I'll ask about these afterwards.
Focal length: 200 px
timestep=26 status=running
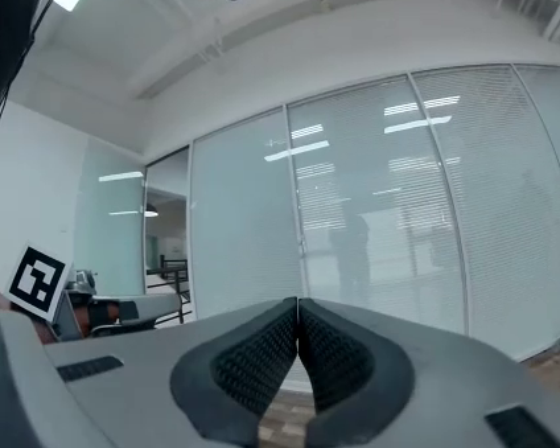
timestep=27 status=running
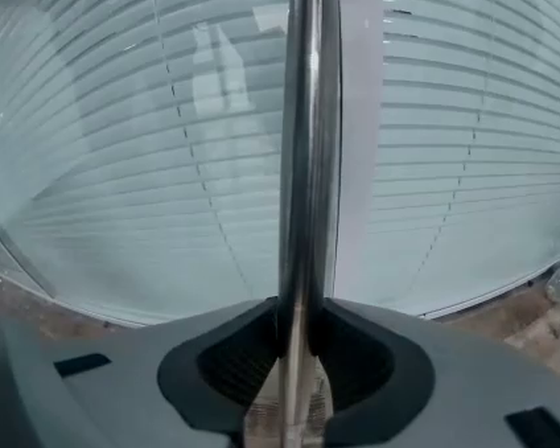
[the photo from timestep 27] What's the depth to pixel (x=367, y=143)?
The camera is 0.19 m from pixel (x=367, y=143).
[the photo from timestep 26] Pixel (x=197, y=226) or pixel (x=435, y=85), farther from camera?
My answer is pixel (x=197, y=226).
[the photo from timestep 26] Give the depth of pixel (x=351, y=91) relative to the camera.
1.32 m.
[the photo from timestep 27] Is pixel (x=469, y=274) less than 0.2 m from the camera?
no
